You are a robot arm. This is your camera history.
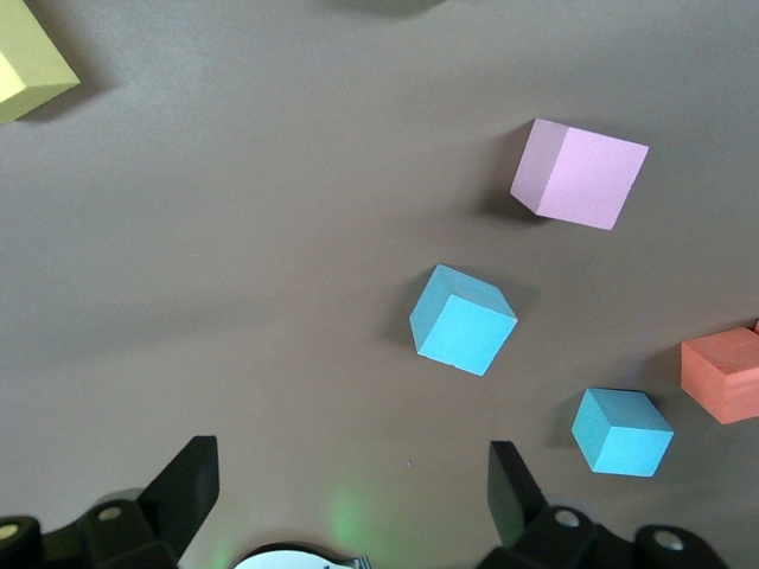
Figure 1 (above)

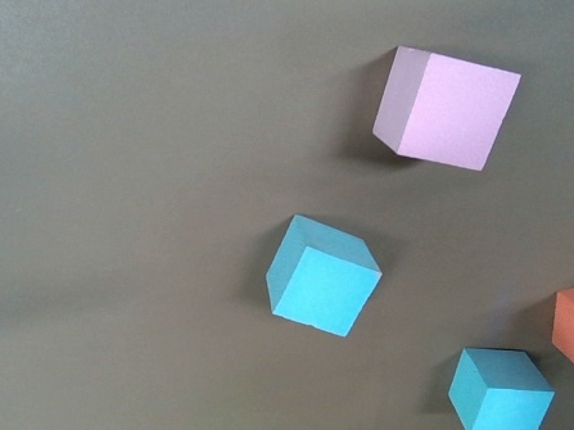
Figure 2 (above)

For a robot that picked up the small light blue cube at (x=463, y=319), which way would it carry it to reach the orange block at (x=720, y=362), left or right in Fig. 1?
Right
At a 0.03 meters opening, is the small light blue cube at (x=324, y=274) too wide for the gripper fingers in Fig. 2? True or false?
True
